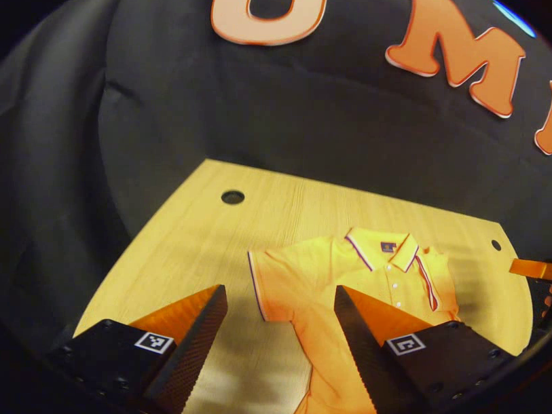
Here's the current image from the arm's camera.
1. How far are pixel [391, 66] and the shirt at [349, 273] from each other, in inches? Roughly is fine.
It's about 19 in.
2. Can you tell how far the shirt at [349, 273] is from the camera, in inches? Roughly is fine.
About 15 in from the camera.
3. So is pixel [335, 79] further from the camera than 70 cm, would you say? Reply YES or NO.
NO
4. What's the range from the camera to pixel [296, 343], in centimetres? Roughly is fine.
Depth: 27 cm.
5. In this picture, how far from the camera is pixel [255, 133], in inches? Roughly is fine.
21 in from the camera.
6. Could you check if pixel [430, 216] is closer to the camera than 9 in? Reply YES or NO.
NO
